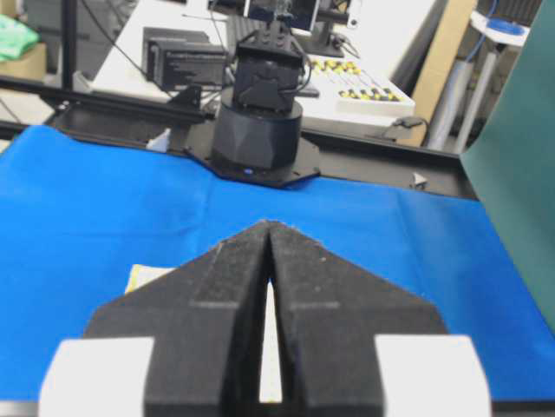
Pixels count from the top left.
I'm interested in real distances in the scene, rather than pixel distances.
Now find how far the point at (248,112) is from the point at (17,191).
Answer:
30.8cm
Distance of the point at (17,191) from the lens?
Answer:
69.0cm
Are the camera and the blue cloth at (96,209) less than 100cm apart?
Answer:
Yes
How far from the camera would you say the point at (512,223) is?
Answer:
72.2cm
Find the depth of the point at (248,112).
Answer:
76.0cm
